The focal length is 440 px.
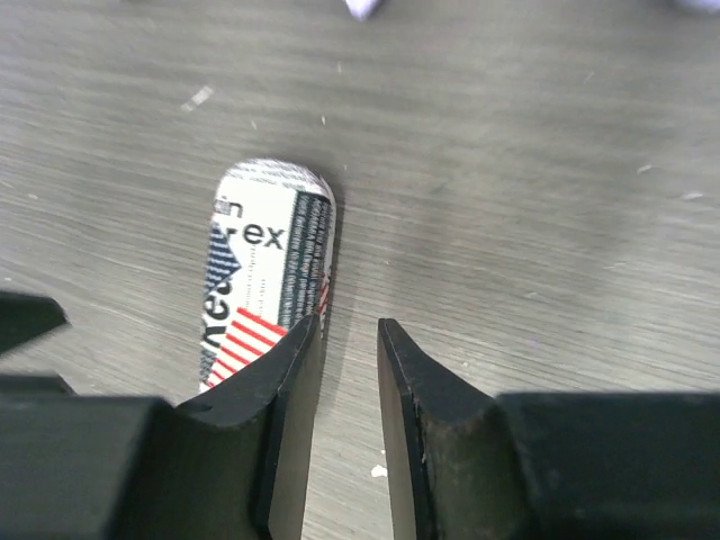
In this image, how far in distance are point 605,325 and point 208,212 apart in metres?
0.223

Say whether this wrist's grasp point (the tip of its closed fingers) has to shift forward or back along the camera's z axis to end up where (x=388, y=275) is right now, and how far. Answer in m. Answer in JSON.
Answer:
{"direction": "forward", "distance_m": 0.085}

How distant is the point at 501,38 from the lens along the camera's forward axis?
201 mm

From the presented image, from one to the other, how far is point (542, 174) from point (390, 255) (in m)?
0.082

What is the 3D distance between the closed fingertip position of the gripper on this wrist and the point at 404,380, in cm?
6.1

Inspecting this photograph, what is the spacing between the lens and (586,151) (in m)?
0.195

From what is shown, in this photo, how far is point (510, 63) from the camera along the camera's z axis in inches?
7.92

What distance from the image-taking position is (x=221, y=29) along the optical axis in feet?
0.819

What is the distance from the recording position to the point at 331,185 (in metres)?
0.239

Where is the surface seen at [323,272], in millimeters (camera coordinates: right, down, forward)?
(-16, -1, 227)

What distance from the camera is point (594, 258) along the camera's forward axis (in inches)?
7.87

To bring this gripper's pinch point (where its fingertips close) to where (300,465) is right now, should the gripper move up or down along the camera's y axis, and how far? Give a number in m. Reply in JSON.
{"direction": "down", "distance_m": 0.027}

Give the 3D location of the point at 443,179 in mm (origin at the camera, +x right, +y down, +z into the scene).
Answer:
(44, -47, 218)

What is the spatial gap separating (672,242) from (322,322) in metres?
0.168

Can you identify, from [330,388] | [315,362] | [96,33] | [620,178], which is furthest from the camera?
[96,33]

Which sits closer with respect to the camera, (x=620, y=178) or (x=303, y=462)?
(x=303, y=462)

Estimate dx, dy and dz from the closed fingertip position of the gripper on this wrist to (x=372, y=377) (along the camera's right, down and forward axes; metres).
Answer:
(0.013, 0.039, 0.096)

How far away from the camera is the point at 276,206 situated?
0.213 m

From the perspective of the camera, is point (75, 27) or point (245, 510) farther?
point (75, 27)

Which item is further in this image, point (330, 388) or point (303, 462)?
point (330, 388)

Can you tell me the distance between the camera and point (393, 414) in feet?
0.314

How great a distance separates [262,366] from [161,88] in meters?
0.238

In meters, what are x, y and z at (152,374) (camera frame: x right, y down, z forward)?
(-0.138, 0.068, 0.301)

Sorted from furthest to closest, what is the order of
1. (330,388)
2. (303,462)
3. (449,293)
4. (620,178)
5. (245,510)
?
(330,388) > (449,293) > (620,178) > (303,462) > (245,510)

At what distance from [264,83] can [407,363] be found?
20.2 cm

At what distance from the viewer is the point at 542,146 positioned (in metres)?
0.201
